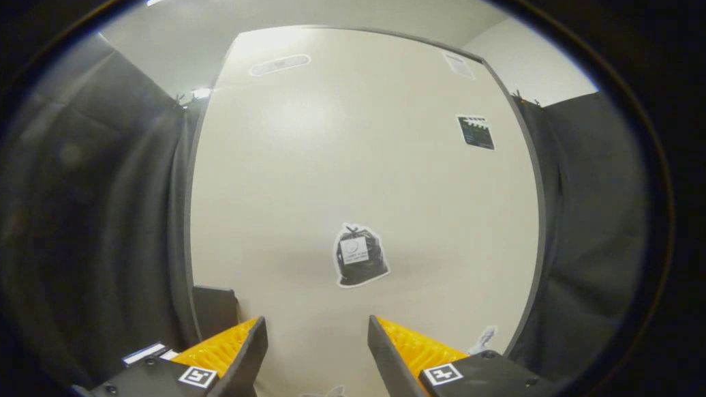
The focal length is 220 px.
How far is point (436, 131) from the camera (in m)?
0.200
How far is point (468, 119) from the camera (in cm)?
19.8
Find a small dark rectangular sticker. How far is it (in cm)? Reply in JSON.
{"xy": [473, 123], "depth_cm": 19.8}
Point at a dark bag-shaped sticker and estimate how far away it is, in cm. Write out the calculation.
Pixel: (361, 263)
Edges: (335, 256), (383, 252)
Size in pixels = sqrt((383 - 335)^2 + (256 - 252)^2) = 48 px
Physical size: about 4.3 cm
Depth = focal length * physical size / size in pixels = 220 * 4.3 / 48 = 19.7 cm
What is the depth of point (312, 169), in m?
0.206
